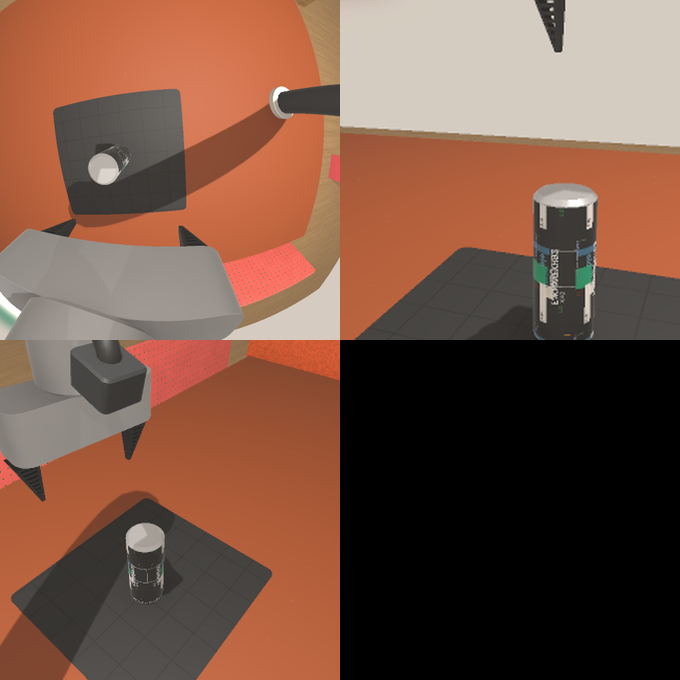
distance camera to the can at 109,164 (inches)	9.6
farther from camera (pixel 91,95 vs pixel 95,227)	pixel 95,227
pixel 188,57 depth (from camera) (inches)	12.8
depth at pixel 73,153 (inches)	14.3
